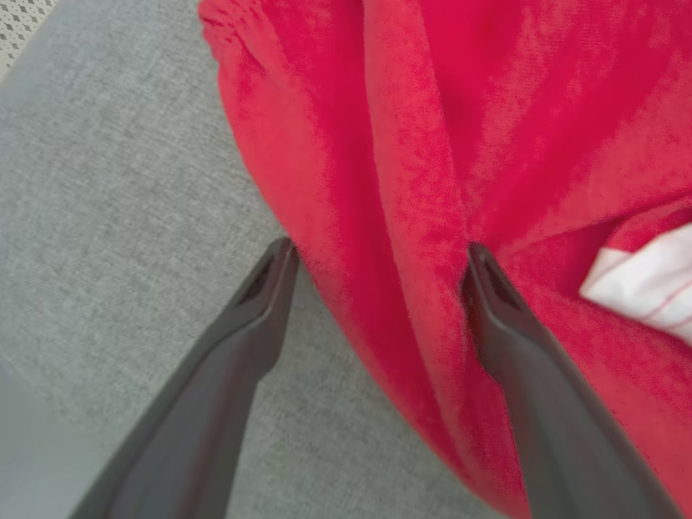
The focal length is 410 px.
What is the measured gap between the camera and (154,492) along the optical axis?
0.190 ft

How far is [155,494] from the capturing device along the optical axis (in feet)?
0.19

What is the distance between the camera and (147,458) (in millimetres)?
61

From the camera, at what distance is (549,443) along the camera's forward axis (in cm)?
6.2

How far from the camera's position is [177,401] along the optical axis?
68mm

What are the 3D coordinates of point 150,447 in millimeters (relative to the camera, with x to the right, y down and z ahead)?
(-29, 28, 62)

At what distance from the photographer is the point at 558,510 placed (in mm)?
60

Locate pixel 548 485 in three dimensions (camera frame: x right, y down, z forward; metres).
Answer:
(0.031, 0.035, 0.062)

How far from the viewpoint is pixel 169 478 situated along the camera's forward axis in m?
0.06

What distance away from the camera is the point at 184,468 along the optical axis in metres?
0.06

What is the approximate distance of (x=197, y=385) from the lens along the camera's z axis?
0.230 ft
